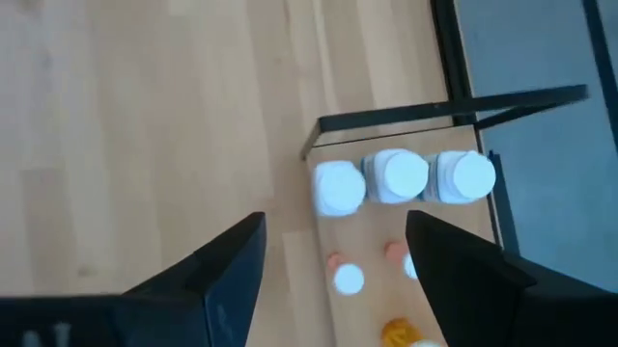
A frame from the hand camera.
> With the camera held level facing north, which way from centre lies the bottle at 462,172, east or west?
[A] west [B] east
B
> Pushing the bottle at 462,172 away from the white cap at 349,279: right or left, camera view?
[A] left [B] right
B
